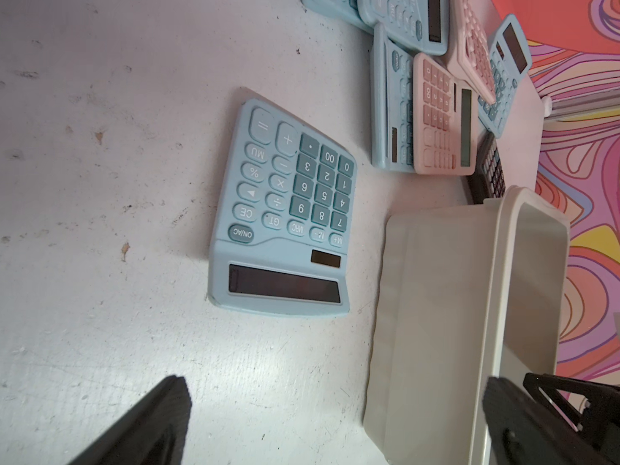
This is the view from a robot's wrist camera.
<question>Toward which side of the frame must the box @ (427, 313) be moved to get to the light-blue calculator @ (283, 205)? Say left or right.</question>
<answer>left</answer>
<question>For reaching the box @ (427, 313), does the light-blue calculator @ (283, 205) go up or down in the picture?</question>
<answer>down</answer>
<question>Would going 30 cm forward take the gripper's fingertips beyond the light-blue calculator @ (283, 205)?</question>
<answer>yes</answer>
